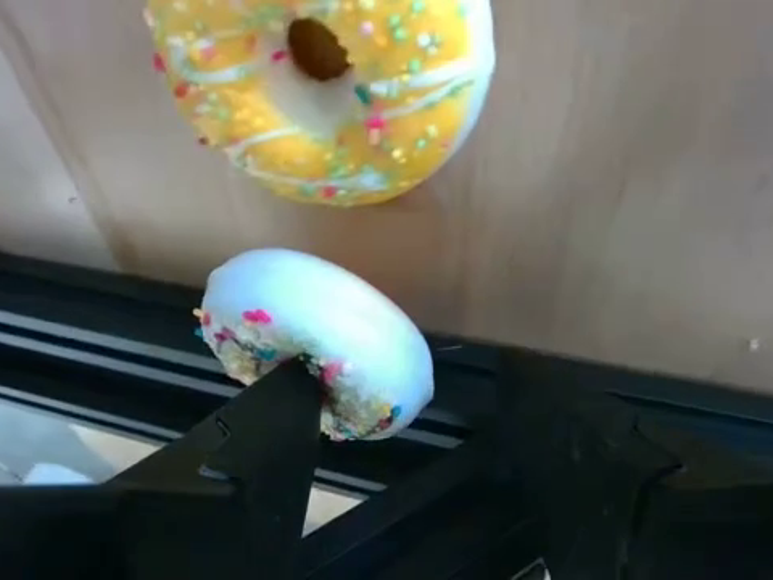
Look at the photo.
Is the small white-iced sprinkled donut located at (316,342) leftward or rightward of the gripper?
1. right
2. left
2.
